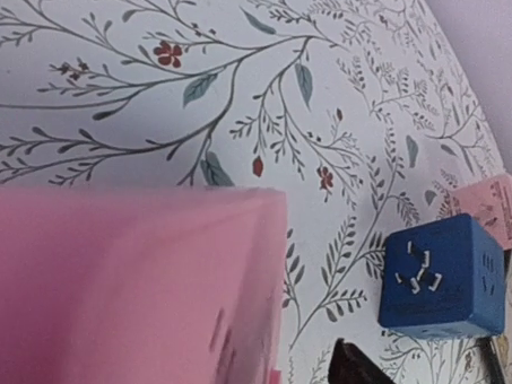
Is the blue cube plug's pixel x-coordinate greater than half the image width? -> yes
From the camera's view, which way would the blue cube plug have to be slid to move it away from the gripper, left or right? -> right
Judged from the camera's view, is the sentence 'the pink socket block at pixel x=497, y=200 is not on the gripper's right' true or false? -> false
After applying np.flipud to the image, which would appear higher, the blue cube plug or the pink socket block at pixel x=497, y=200? -> the blue cube plug
